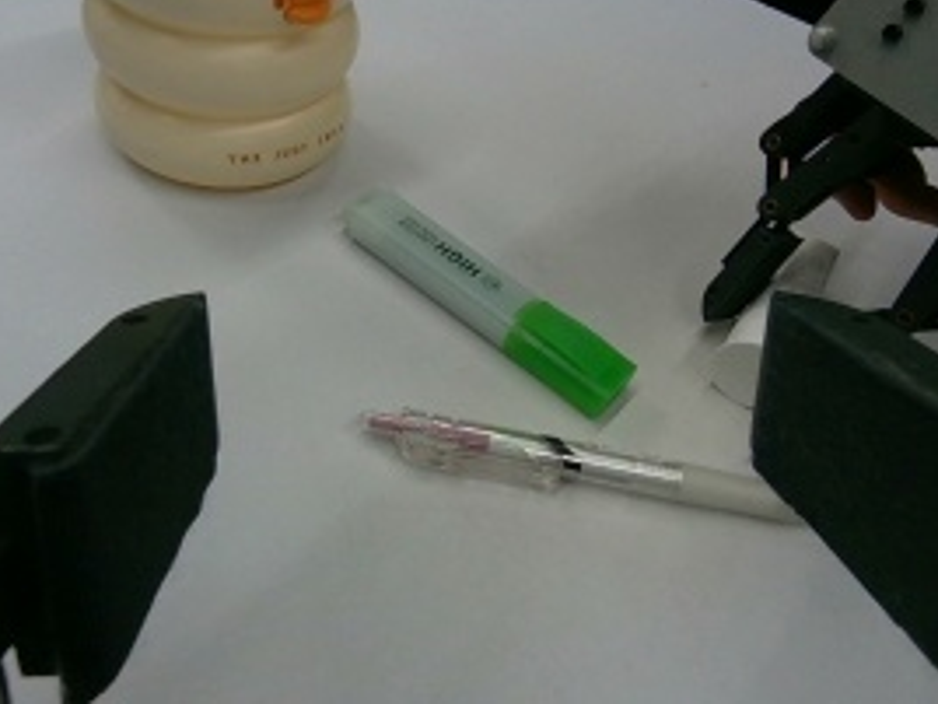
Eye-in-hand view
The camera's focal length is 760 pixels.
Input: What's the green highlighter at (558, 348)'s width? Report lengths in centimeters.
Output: 2.3 centimetres
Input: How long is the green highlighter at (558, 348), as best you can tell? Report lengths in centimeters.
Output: 11.7 centimetres
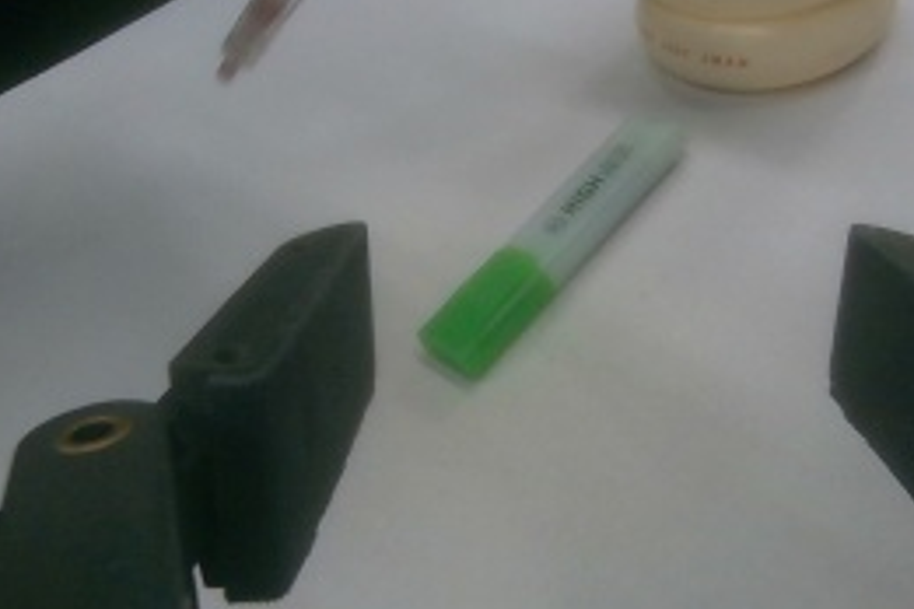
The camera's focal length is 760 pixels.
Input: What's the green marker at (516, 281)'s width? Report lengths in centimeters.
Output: 2.2 centimetres
